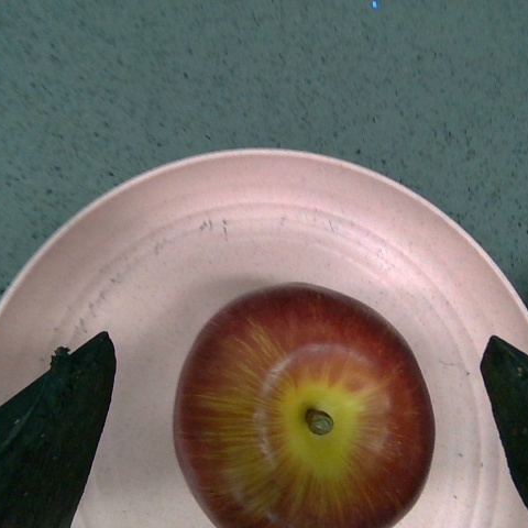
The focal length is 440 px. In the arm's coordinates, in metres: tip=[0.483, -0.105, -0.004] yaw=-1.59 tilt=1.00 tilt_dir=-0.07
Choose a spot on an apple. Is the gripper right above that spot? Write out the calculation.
Apple: at (304, 420)
Going straight down, the gripper lands at: (287, 364)
Offset right in the image: about 0.004 m
Offset up in the image: about -0.013 m
Image right, in the arm's axes = (cos(yaw), sin(yaw)) = (cos(-1.59), sin(-1.59)) = (-0.019, -1.000)
Image up, in the arm's axes = (-sin(yaw), cos(yaw)) = (1.000, -0.019)
Move = offset right * image right + offset up * image up = 0.004 * (-0.019, -1.000) + (-0.013) * (1.000, -0.019) = (-0.013, -0.004) m
New position = tip + move = (0.483, -0.105) + (-0.013, -0.004) = (0.470, -0.109) m
Length of the move = sqrt((-0.013)^2 + (-0.004)^2) = 0.014 m
Lined up (within 0.02 m)? 0.014 < 0.02, so yes
